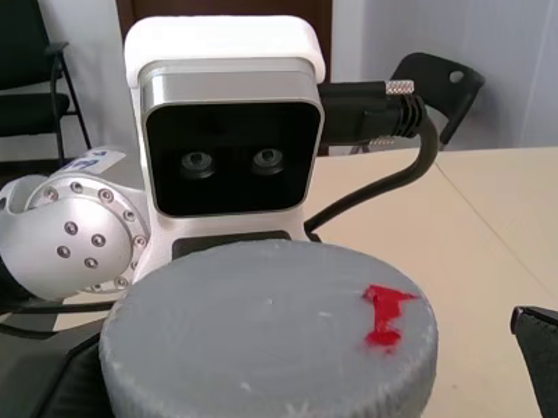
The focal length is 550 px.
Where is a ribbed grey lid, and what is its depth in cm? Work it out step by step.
Pixel: (247, 365)
Edge pixels: (102, 360), (435, 360)
Span in pixels = 435 − 102 = 333 px
Actual span ≈ 4.4 cm
Distance from the camera = focal length × actual span / span in pixels = 550 × 4.4 / 333 = 7.3 cm
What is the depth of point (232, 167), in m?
0.136
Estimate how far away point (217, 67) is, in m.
0.122
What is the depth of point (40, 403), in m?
0.064
